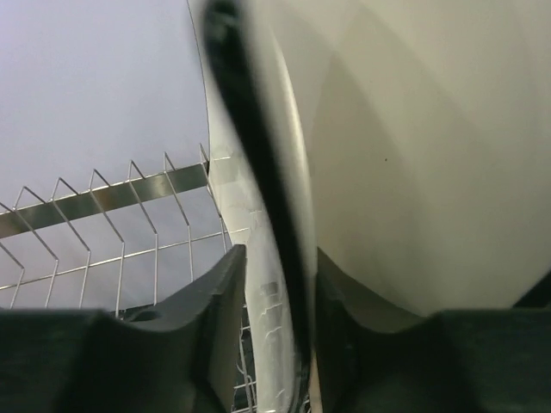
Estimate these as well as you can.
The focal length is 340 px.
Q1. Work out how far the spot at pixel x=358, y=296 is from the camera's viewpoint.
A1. 0.089 m.

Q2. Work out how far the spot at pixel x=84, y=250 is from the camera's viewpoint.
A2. 0.487 m.

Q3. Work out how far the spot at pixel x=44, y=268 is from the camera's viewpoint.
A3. 0.503 m.

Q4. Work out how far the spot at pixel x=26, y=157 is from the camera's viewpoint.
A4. 0.358 m.

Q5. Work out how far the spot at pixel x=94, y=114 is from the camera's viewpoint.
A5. 0.336 m.

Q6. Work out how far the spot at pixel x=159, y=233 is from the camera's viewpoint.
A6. 0.484 m.

